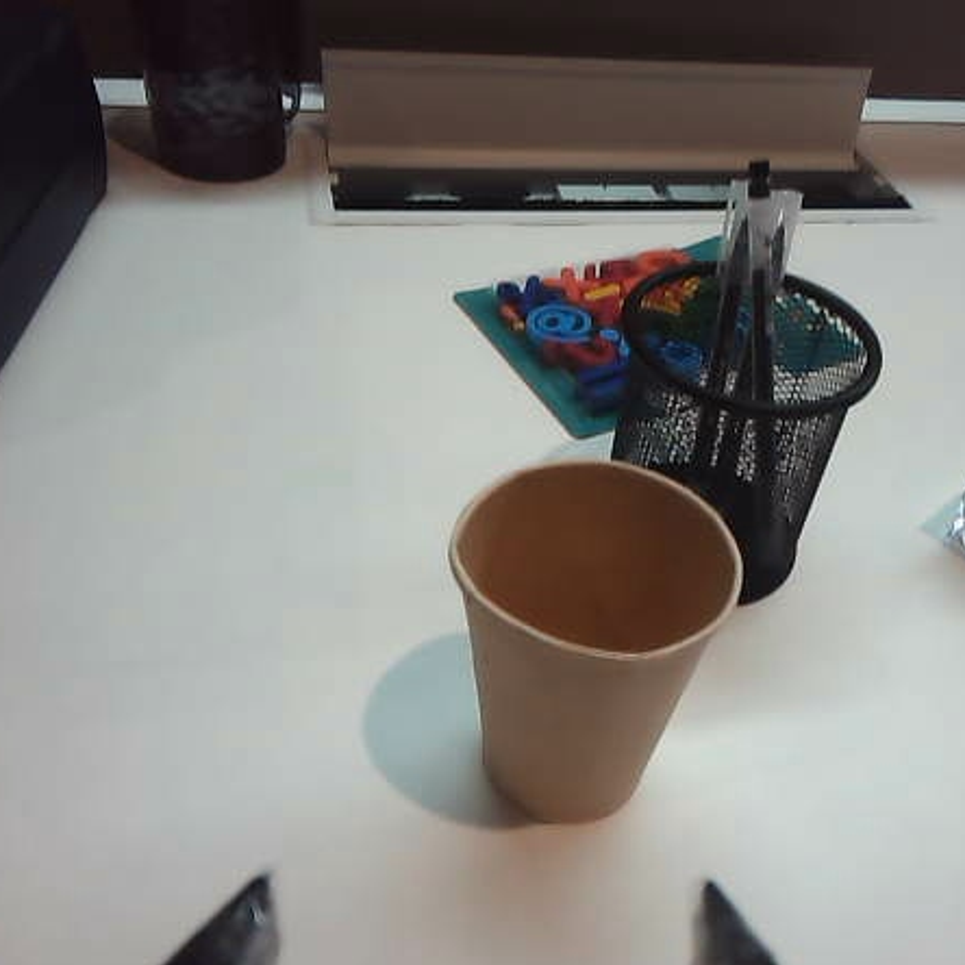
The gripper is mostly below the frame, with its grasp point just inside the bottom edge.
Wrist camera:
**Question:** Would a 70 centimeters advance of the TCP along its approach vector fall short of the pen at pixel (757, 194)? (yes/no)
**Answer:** no

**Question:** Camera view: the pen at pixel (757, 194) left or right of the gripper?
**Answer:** right

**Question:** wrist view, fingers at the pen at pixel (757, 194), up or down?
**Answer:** up

